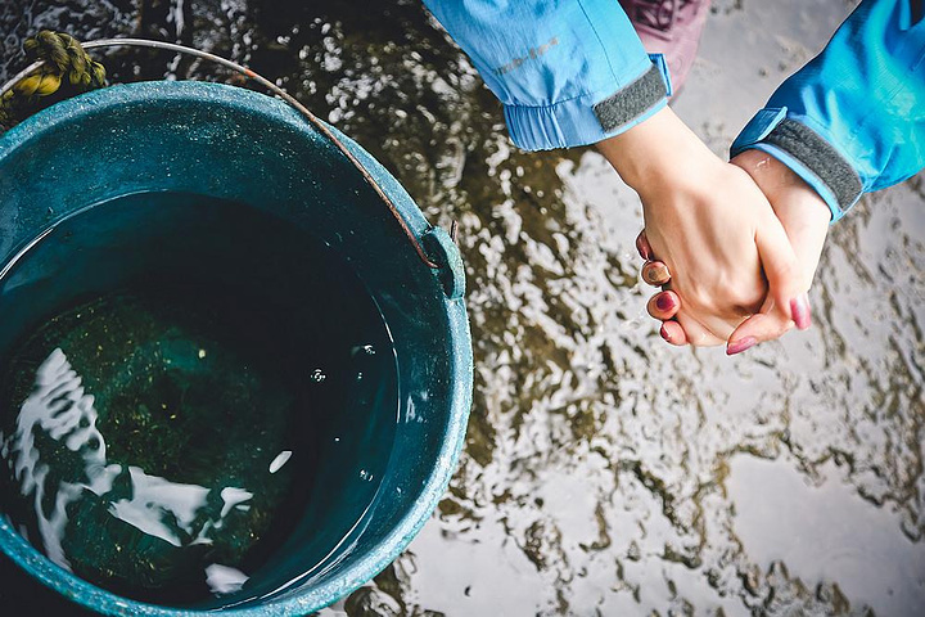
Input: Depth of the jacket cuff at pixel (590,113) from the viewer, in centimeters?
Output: That's 79.4 cm.
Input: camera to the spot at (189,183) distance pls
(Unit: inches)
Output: 35.6 in from the camera.
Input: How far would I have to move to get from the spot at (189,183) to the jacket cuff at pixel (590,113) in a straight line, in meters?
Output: Around 0.335 m.
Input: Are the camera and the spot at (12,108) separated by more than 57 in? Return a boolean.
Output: false
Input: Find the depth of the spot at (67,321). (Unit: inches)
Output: 35.8 in or so.
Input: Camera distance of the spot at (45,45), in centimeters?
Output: Approximately 78.0 cm.
